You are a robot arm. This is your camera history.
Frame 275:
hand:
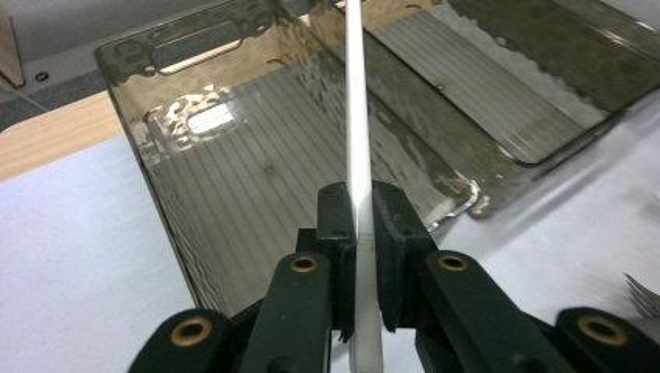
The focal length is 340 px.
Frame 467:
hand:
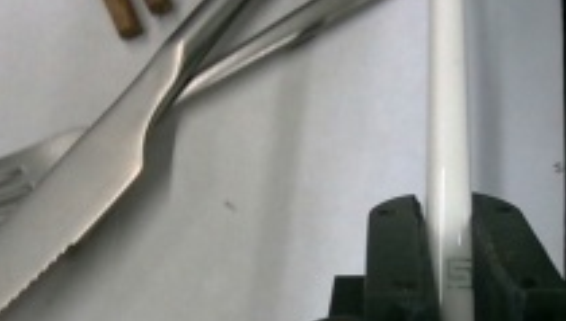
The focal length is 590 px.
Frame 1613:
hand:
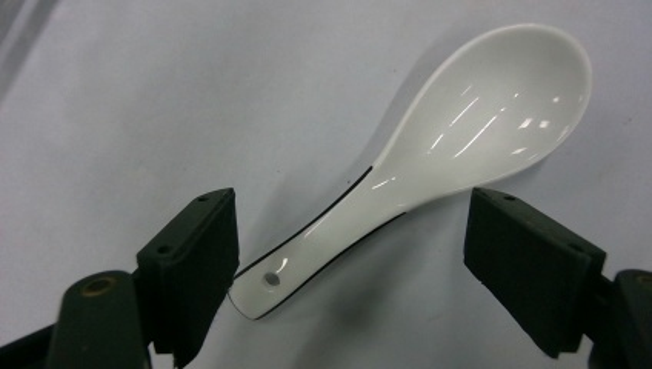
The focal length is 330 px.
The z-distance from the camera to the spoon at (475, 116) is 0.10m.
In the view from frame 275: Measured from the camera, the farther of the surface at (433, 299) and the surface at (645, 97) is the surface at (645, 97).
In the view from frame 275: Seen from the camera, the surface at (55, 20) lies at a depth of 1.40m.
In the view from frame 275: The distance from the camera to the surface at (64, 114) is 0.35m.
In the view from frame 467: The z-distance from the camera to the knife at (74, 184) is 0.17m.
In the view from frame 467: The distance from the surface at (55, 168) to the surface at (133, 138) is 0.02m.
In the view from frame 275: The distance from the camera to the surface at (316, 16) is 0.32m.
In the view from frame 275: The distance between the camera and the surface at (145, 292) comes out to 0.23m.
